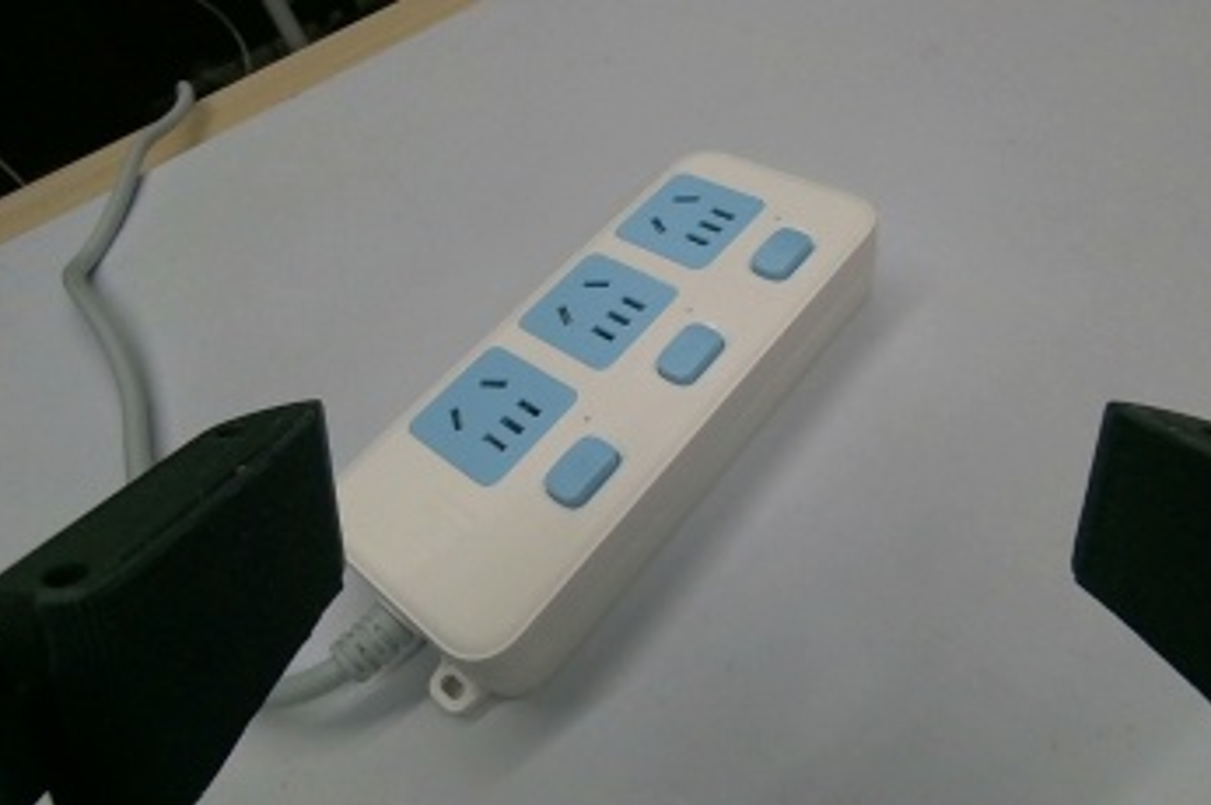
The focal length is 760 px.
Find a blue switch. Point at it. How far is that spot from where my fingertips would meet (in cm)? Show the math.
Where the fingertips would meet: at (716, 471), depth ≈ 11.4 cm
Blue switch: at (586, 463), depth ≈ 17.9 cm
Forward = object depth − fingertip depth = 17.9 − 11.4 = 6.5 cm
Right of the fingertips ≈ -2.5 cm
Down from the fingertips ≈ 0.3 cm
Total distance = √(forward² + right² + down²) = √(6.5² + (-2.5)² + 0.3²) = 7.0 cm
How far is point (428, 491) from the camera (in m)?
0.18
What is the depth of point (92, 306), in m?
0.28
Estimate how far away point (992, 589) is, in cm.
17.7
